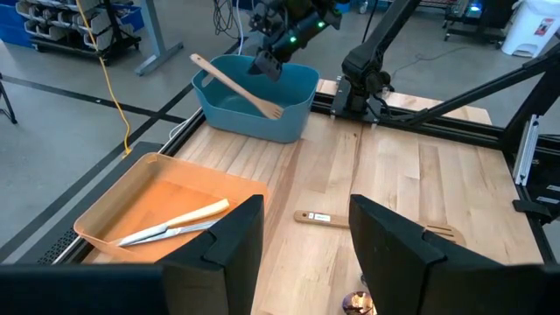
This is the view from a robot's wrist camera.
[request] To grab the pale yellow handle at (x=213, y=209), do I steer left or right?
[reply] Left.
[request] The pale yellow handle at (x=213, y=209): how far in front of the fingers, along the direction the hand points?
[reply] 35.1 cm.
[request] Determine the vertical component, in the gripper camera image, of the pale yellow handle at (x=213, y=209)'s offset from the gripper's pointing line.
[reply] 20.2 cm down.
